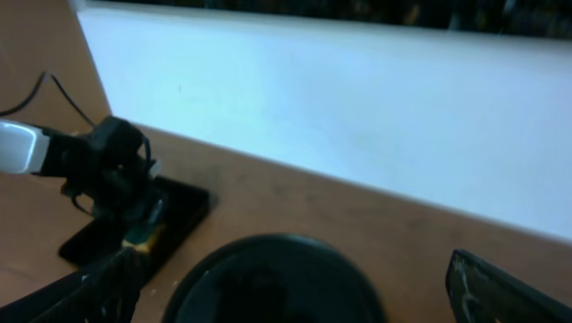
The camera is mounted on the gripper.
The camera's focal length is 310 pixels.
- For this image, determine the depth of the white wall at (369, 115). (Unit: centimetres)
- Roughly 69.2 centimetres from the viewpoint.
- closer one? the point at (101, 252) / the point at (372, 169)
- The point at (101, 252) is nearer.
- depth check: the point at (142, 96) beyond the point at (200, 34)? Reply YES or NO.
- YES
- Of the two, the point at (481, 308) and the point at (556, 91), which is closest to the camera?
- The nearer one is the point at (481, 308).
